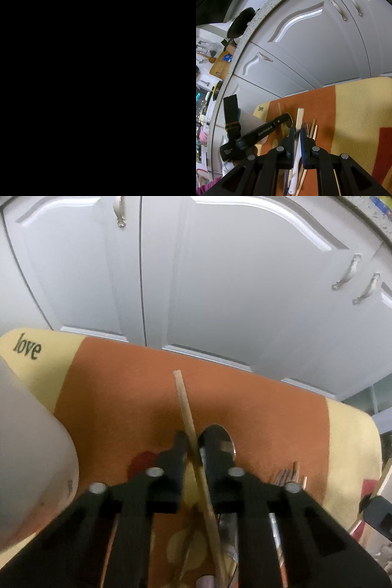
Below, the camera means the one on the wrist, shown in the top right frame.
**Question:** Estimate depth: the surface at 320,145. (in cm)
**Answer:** Depth: 15.5cm.

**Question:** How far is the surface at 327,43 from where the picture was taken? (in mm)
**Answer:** That's 349mm.

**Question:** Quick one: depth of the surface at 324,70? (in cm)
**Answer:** Looks like 52.9cm.

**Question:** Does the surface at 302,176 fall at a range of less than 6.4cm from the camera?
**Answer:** No

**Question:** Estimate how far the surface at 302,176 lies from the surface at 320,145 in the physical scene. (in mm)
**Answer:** Around 81mm.

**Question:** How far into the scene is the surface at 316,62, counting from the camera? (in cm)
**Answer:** Looks like 47.9cm.

